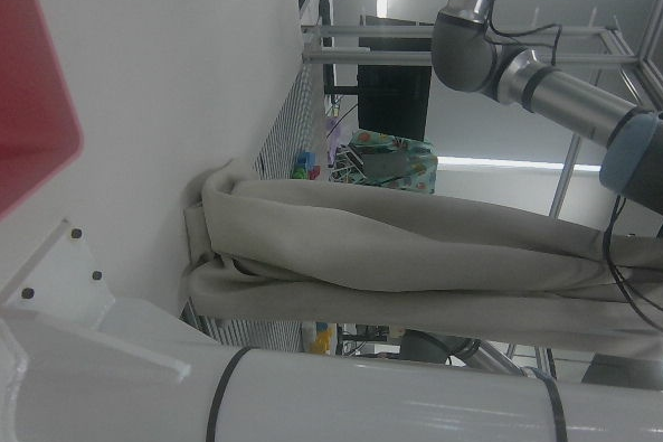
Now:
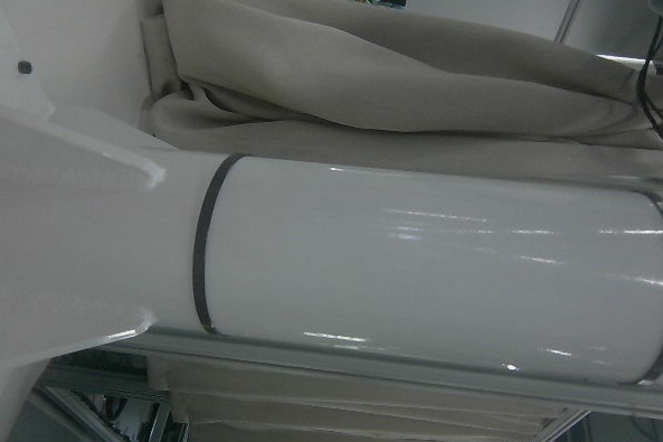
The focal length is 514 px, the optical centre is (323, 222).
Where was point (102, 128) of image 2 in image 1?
[149, 316]
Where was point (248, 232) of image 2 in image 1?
[245, 415]
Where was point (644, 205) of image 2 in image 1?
[539, 393]
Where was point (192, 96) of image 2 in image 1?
[223, 265]
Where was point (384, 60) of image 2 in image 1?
[377, 234]
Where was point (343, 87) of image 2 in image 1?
[344, 258]
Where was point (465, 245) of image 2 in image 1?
[402, 427]
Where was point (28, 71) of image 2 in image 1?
[99, 277]
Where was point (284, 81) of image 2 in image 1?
[295, 254]
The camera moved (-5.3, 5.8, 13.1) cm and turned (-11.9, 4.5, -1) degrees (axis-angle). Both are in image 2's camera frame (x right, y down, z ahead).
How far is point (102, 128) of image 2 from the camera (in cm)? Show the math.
In image 1: (149, 316)
Lens distortion: small
Corrected for the turn = (149, 316) rotated by (11.9, -4.5, 1) degrees = (105, 206)
Shift in y = 206 - 128 = 78 px
Pixels from centre = 206 - 222 = -16 px
Depth = (focal length * move down - pixels from centre * move ahead) / shift = (514 * 5.8 - (-16) * 13.1) / 78 = (2981.2 - (-209.6)) / 78 = 3190.8 / 78 = 40.9 cm
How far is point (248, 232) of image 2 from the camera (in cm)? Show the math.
In image 1: (245, 415)
Lens distortion: small
Corrected for the turn = (245, 415) rotated by (11.9, -4.5, 1) degrees = (206, 301)
Shift in y = 301 - 232 = 69 px
Pixels from centre = 301 - 222 = 79 px
Depth = (focal length * move down - pixels from centre * move ahead) / shift = (514 * 5.8 - 79 * 13.1) / 69 = (2981.2 - 1034.9) / 69 = 1946.3 / 69 = 28.2 cm
